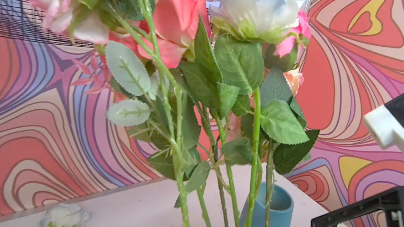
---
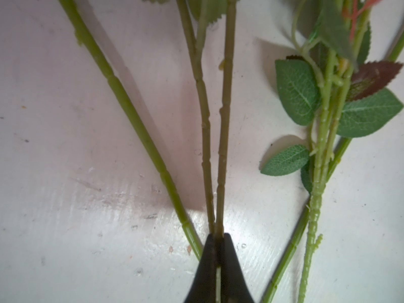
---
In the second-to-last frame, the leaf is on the right.
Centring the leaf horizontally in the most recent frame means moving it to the left.
